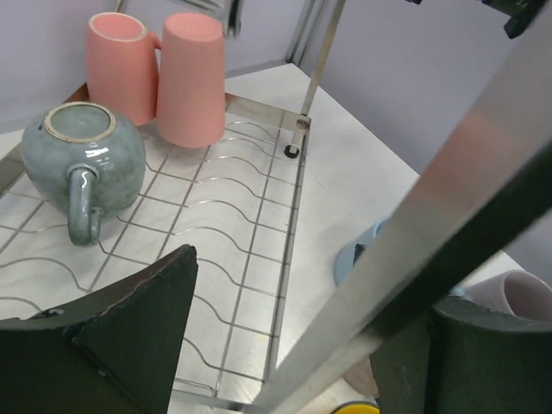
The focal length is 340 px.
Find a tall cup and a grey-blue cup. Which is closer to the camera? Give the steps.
Tall cup: pixel (191, 98), depth ≈ 37.0 cm
Grey-blue cup: pixel (83, 153), depth ≈ 25.6 cm
Comparison: 25.6 < 37.0
Closer to the camera: grey-blue cup
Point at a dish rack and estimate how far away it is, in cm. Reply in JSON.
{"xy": [222, 198], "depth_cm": 44.0}
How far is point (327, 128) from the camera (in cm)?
59.9
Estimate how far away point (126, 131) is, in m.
0.290
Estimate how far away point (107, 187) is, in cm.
27.5
